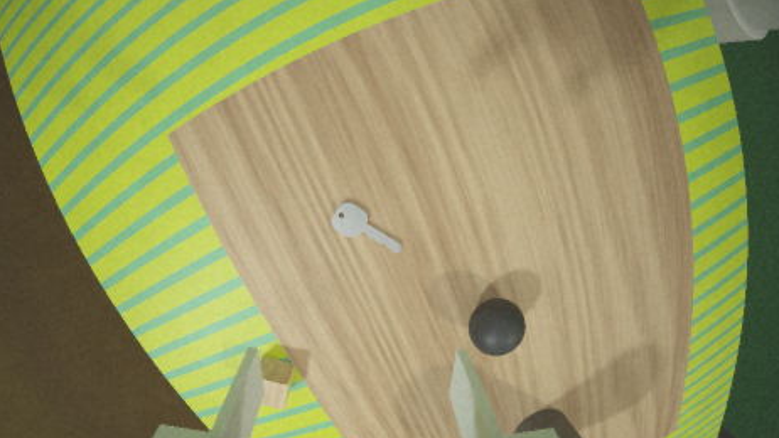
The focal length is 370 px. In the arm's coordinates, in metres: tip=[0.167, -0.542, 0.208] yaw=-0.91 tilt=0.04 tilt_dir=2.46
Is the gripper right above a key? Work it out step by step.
Key: pixel (359, 224)
Going straight down, the gripper lands at: (368, 231)
Error right in the image ≈ -0.005 m
Error up in the image ≈ 0.005 m
Image right, in the arm's axes = (cos(yaw), sin(yaw)) = (cos(-0.91), sin(-0.91)) = (0.614, -0.790)
Image up, in the arm's axes = (-sin(yaw), cos(yaw)) = (0.790, 0.614)
Move = error right × image right + error up × image up = -0.005 × (0.614, -0.790) + 0.005 × (0.790, 0.614) = (0.001, 0.007) m
Target = tip + move = (0.167, -0.542) + (0.001, 0.007) = (0.168, -0.535) m
Length of the move = √(0.001² + 0.007²) = 0.007 m
Lined up (within 0.02 m)? 0.007 < 0.02, so yes
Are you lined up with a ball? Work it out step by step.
Ball: pixel (496, 327)
Going straight down, the gripper lands at: (368, 231)
Error right in the image ≈ 0.089 m
Error up in the image ≈ -0.053 m
Image right, in the arm's axes = (cos(yaw), sin(yaw)) = (cos(-0.91), sin(-0.91)) = (0.614, -0.790)
Image up, in the arm's axes = (-sin(yaw), cos(yaw)) = (0.790, 0.614)
Move = error right × image right + error up × image up = 0.089 × (0.614, -0.790) + (-0.053) × (0.790, 0.614) = (0.013, -0.103) m
Target = tip + move = (0.167, -0.542) + (0.013, -0.103) = (0.180, -0.645) m
Length of the move = √(0.013² + (-0.103)²) = 0.104 m
Lined up (within 0.02 m)? 0.104 ≥ 0.02, so no
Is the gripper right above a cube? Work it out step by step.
Cube: pixel (275, 381)
Going straight down, the gripper lands at: (368, 231)
Error right in the image ≈ -0.068 m
Error up in the image ≈ -0.115 m
Image right, in the arm's axes = (cos(yaw), sin(yaw)) = (cos(-0.91), sin(-0.91)) = (0.614, -0.790)
Image up, in the arm's axes = (-sin(yaw), cos(yaw)) = (0.790, 0.614)
Move = error right × image right + error up × image up = -0.068 × (0.614, -0.790) + (-0.115) × (0.790, 0.614) = (-0.133, -0.017) m
Target = tip + move = (0.167, -0.542) + (-0.133, -0.017) = (0.034, -0.559) m
Length of the move = √((-0.133)² + (-0.017)²) = 0.134 m
Lined up (within 0.02 m)? 0.134 ≥ 0.02, so no
